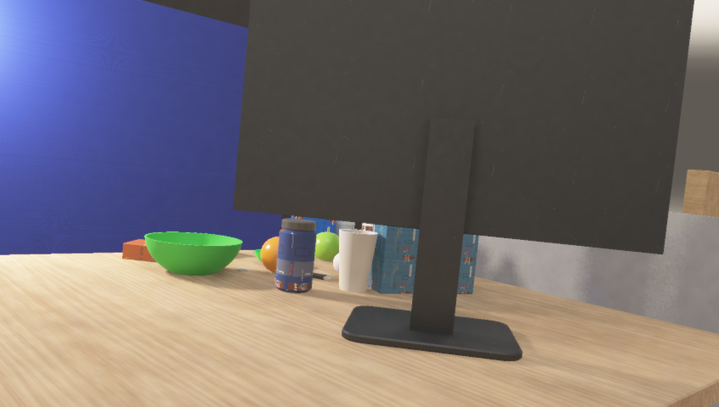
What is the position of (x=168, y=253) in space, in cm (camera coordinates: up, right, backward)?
(-8.1, -31.2, -101.7)

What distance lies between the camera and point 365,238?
1.038 meters

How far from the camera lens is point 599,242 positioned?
78.8cm

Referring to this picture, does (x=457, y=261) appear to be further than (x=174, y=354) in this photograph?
Yes

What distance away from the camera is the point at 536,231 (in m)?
0.795

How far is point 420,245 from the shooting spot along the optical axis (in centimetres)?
78.5

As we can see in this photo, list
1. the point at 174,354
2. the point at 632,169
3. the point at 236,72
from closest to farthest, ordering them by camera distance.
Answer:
the point at 174,354 → the point at 632,169 → the point at 236,72

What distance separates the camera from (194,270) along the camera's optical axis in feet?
3.414

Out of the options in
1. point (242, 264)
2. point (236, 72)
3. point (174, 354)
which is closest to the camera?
point (174, 354)

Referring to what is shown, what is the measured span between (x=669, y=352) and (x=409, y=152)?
0.448 m

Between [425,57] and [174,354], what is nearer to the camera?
[174,354]

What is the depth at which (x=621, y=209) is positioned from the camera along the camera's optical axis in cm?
78.3

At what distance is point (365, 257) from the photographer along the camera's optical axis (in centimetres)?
104.4

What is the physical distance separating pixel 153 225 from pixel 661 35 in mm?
1273

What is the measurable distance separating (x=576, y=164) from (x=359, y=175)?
27.5 centimetres

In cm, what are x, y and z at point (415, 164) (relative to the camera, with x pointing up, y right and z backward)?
(5.1, 7.2, -80.7)

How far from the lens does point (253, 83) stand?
2.707 feet

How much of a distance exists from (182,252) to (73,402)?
0.524 m

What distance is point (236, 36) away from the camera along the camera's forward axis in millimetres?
1725

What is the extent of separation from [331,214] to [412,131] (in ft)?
0.497

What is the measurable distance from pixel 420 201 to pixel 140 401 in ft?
1.405

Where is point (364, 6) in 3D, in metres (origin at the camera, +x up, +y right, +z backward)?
(0.255, 0.006, -0.805)
